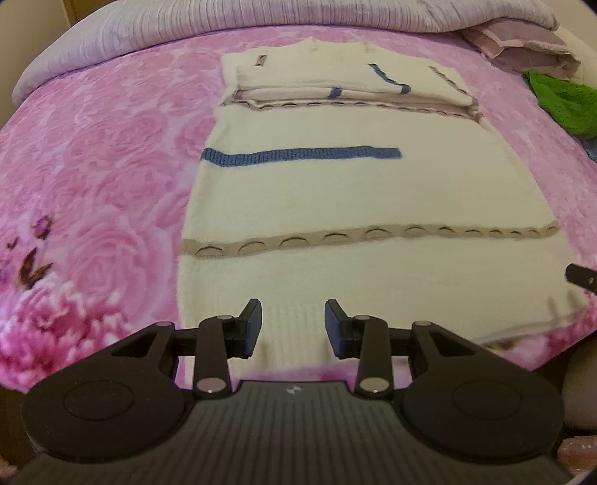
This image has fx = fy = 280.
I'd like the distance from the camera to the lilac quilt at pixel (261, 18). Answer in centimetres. 56.1 centimeters.
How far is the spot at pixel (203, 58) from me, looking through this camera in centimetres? 49.3 centimeters.
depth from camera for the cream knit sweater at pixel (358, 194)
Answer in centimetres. 26.5 centimeters.
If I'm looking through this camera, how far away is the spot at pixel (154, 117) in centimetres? 37.6 centimeters.
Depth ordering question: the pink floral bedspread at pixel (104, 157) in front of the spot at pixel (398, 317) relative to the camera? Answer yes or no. No.
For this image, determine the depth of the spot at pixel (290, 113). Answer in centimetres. 34.7 centimeters.
